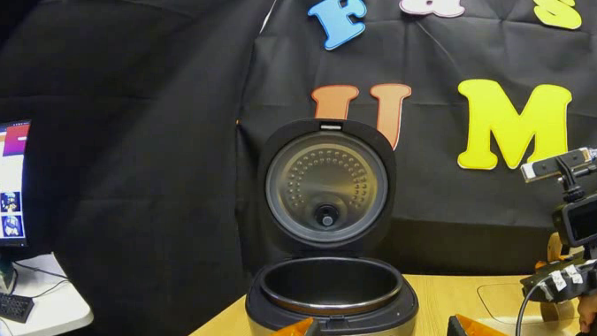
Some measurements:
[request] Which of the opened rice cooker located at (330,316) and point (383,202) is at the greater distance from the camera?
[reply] point (383,202)
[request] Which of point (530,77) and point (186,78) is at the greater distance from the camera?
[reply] point (186,78)
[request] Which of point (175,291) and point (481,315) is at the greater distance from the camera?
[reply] point (175,291)
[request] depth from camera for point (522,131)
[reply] 538mm
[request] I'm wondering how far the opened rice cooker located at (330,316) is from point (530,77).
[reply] 794mm
